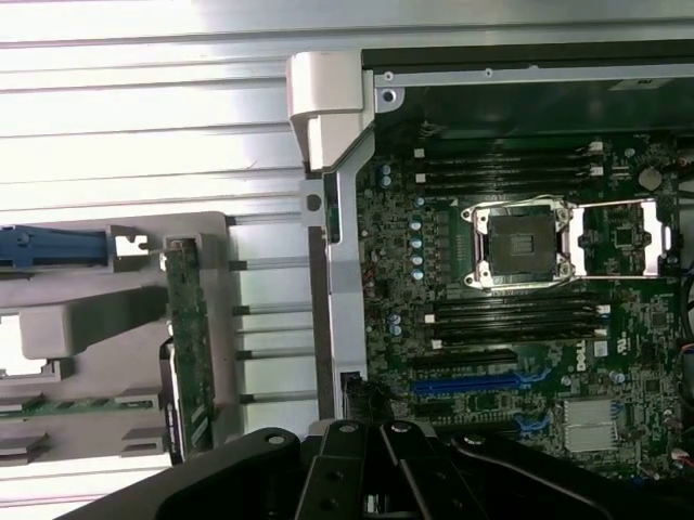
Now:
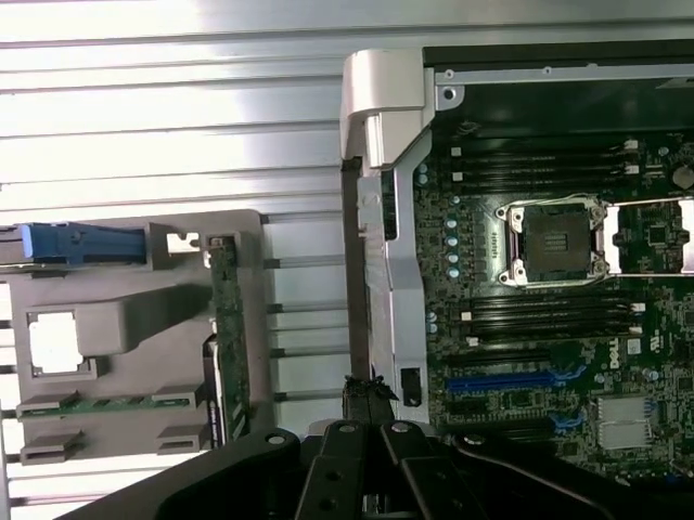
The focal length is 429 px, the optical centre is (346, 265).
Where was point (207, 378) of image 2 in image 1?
[164, 381]
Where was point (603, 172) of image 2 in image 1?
[569, 174]
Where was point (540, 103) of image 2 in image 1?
[492, 105]
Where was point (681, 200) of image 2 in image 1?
[643, 202]
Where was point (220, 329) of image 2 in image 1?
[177, 332]
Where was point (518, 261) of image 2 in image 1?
[484, 263]
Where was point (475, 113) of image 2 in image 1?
[433, 114]
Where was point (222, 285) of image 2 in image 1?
[181, 288]
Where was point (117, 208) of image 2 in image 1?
[83, 210]
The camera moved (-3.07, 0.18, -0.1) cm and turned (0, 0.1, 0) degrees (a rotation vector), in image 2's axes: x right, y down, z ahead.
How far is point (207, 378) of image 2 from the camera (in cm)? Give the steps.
Same point in image 1: (164, 381)
Lens distortion: small
With the camera's turn undone = (164, 381) rotated by (0, -0.1, 0) degrees = (163, 381)
Shift in x = 163 - 207 = -44 px
Pixels from centre = 163 - 346 = -183 px
Depth = (focal length * move right - pixels from centre * move ahead) / shift = (429 * (-3.07) - (-183) * (-0.1)) / (-44) = (-1317.03 - 18.3) / (-44) = -1335.33 / (-44) = 30.3 cm
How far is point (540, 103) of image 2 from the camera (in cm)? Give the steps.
Same point in image 1: (492, 105)
Lens distortion: small
With the camera's turn undone = (492, 105) rotated by (0, -0.1, 0) degrees = (491, 105)
Shift in x = 491 - 540 = -49 px
Pixels from centre = 491 - 346 = 145 px
Depth = (focal length * move right - pixels from centre * move ahead) / shift = (429 * (-3.07) - 145 * (-0.1)) / (-49) = (-1317.03 - (-14.5)) / (-49) = -1302.53 / (-49) = 26.6 cm
